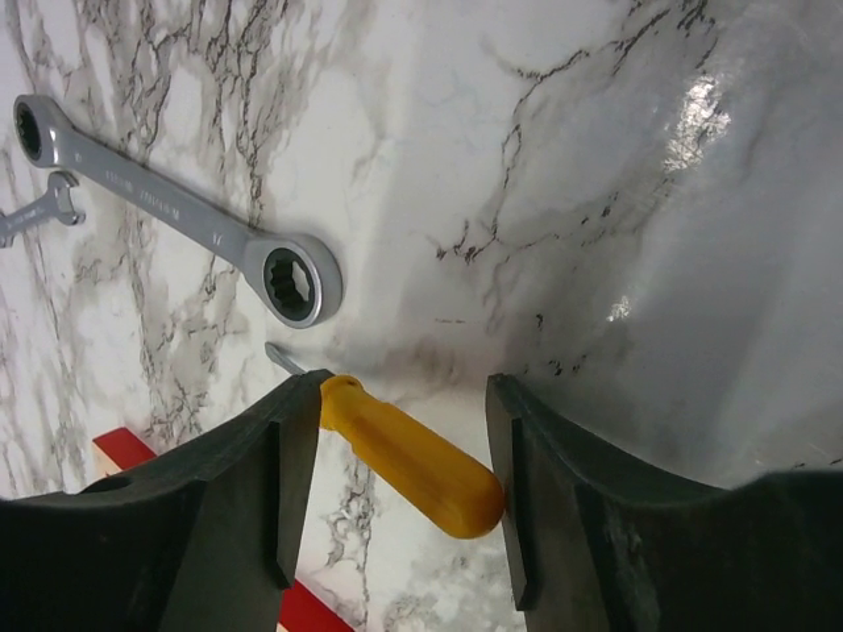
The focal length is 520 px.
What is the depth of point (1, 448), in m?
0.55
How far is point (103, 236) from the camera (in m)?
0.27
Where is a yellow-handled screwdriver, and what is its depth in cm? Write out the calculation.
Location: (449, 486)
Edge pixels: (385, 481), (430, 429)
Span in the image = √((430 − 385)² + (481 − 429)²) = 69 px
Actual span ≈ 1.7 cm
Distance from the camera = focal length × actual span / span in the image = 520 × 1.7 / 69 = 12.8 cm
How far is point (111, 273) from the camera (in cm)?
28.1
